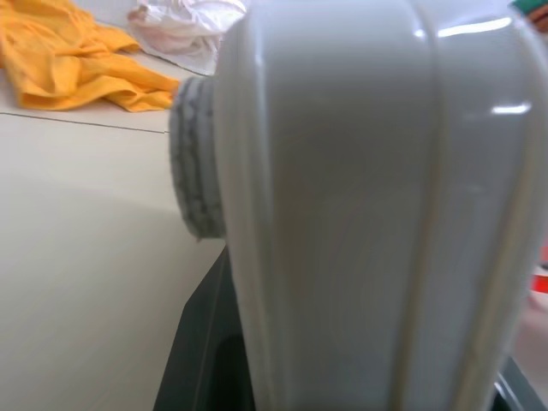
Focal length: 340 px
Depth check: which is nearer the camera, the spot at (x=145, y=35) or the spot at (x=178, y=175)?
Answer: The spot at (x=178, y=175).
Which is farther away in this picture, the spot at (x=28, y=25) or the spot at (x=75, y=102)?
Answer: The spot at (x=28, y=25).
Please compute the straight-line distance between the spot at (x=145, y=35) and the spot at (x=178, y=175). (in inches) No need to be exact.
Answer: 22 inches.
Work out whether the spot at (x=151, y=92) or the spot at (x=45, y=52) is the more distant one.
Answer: The spot at (x=151, y=92).
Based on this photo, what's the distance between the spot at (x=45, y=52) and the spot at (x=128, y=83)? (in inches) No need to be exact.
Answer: 3 inches.
